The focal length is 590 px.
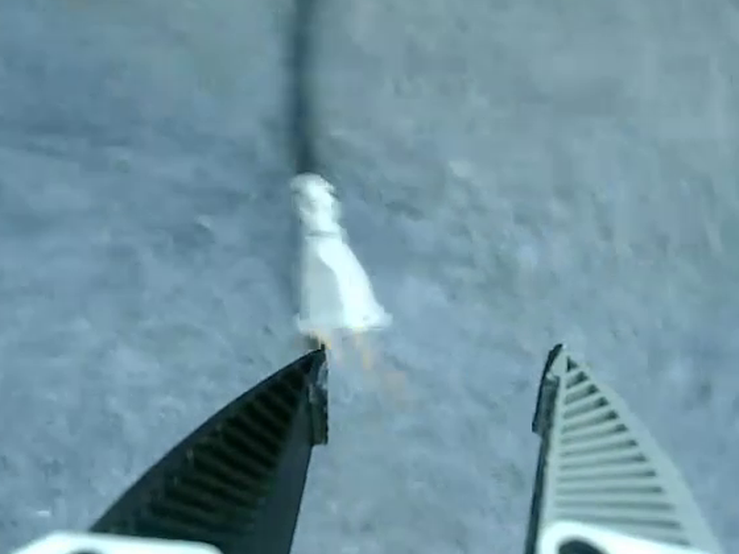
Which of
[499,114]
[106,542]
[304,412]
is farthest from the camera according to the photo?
[499,114]

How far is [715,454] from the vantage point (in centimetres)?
16.7

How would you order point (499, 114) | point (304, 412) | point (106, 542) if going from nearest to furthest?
point (106, 542)
point (304, 412)
point (499, 114)

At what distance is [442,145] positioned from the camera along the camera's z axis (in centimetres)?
16.1

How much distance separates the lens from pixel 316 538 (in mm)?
169

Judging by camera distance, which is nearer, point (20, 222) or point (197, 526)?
point (197, 526)

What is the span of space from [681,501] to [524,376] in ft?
0.267

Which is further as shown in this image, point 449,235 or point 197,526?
point 449,235

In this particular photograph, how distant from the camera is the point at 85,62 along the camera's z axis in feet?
0.526

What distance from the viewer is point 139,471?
0.168m

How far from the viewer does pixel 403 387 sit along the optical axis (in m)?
0.166

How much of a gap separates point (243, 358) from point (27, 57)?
10.0 cm

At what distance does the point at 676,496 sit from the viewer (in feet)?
0.279

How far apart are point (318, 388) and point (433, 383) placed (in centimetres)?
5.4

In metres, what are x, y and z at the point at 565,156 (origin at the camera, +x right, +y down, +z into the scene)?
(0.052, -0.032, 0.161)

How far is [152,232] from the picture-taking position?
16.4 cm

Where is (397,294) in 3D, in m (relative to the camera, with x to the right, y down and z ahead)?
(0.008, 0.005, 0.164)

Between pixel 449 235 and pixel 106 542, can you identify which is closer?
pixel 106 542

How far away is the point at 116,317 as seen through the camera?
0.165 meters

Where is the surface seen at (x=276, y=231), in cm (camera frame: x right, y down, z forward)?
(-2.6, -1.2, 16.3)

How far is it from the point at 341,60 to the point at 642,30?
0.079 meters

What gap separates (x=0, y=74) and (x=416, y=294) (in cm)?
12.7
